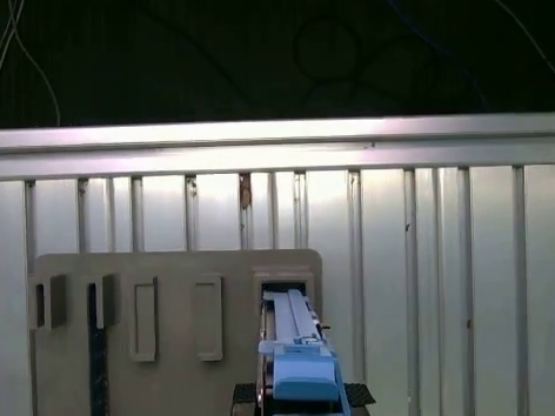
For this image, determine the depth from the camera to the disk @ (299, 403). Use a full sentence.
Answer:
From where the picture was taken, the disk @ (299, 403) is about 126 millimeters away.
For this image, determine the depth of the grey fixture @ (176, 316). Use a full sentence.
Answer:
From where the picture was taken, the grey fixture @ (176, 316) is about 328 millimeters away.
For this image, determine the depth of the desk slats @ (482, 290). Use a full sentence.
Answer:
From where the picture was taken, the desk slats @ (482, 290) is about 340 millimeters away.
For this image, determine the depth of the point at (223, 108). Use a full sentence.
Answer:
From where the picture was taken, the point at (223, 108) is about 1178 millimeters away.
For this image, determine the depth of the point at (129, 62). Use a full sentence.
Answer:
From where the picture was taken, the point at (129, 62) is about 1179 millimeters away.
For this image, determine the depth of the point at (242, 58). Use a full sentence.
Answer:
From where the picture was taken, the point at (242, 58) is about 1179 millimeters away.
